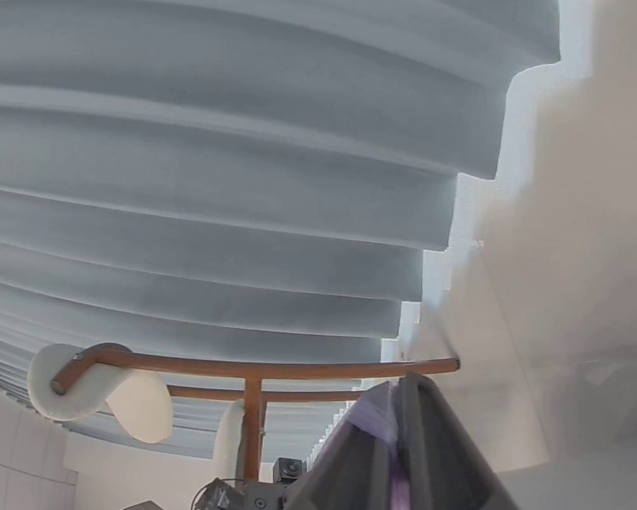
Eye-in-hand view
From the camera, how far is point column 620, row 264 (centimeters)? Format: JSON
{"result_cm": 25.4}
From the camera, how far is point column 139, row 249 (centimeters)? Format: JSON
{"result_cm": 68.9}
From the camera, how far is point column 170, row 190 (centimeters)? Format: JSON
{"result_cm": 56.3}
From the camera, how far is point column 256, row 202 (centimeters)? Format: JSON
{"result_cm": 57.7}
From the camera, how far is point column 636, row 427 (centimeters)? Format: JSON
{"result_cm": 21.2}
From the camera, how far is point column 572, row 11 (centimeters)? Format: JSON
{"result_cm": 29.8}
